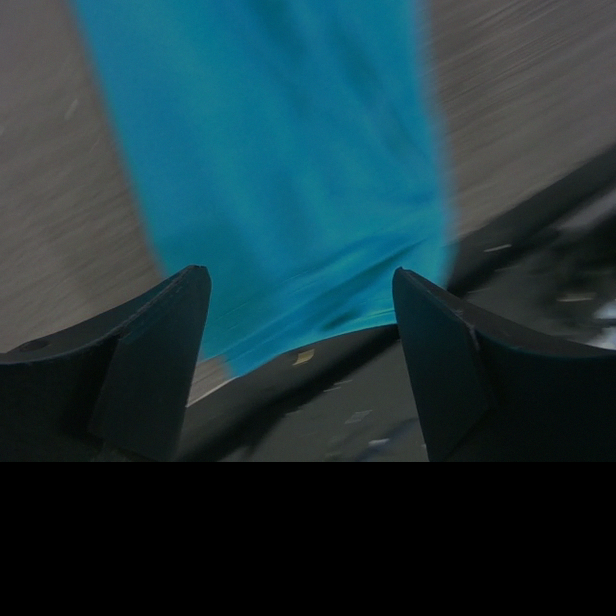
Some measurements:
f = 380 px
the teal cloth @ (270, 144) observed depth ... 212 millimetres.
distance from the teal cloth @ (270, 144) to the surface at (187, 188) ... 52 millimetres.
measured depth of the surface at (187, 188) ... 204 millimetres.
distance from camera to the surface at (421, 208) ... 247 millimetres.
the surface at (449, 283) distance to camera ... 287 millimetres.
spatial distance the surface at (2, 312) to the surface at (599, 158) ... 437 millimetres.
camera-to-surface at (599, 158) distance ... 321 millimetres.
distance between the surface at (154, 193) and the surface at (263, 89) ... 82 millimetres.
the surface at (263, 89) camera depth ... 207 millimetres.
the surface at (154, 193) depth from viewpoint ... 201 millimetres.
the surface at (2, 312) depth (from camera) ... 188 millimetres.
